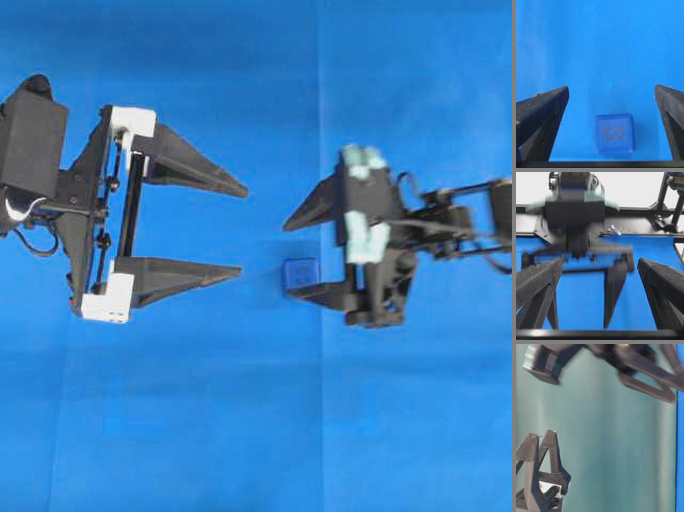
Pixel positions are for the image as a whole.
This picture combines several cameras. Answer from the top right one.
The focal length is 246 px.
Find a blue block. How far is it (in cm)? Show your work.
Pixel: (614, 133)
Endpoints: (595, 136), (634, 134)
Apparent size = sqrt((634 - 595)**2 + (136 - 134)**2) = 39 px
True size ~ 3.4 cm
Distance from the camera = focal length * true size / apparent size = 246 * 3.4 / 39 = 21.4 cm
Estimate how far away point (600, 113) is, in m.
0.290
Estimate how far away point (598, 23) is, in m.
0.323
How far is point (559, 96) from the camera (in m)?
0.140
